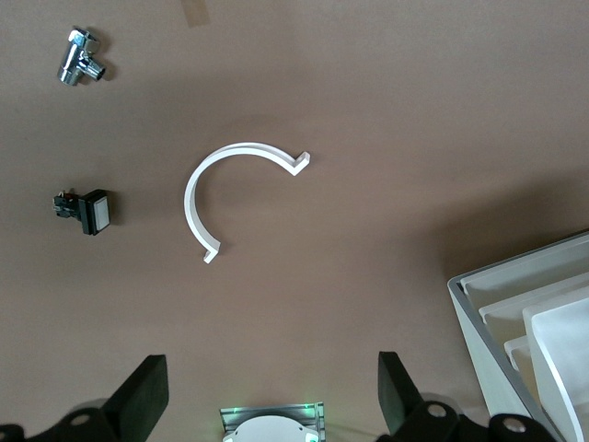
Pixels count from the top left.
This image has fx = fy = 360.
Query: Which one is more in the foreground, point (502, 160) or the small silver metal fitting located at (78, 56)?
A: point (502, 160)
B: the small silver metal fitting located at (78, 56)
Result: B
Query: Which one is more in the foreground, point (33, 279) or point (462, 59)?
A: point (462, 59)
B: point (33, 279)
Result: A
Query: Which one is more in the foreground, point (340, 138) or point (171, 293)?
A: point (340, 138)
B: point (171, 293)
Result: A
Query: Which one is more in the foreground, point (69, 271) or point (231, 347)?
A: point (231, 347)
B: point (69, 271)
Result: B
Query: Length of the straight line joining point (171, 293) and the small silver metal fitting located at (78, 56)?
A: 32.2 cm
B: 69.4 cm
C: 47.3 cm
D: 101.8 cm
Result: A
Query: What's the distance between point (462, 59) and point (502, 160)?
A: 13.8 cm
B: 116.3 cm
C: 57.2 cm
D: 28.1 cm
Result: A
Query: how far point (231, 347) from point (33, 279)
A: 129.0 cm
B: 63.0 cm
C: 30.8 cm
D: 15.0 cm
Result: C
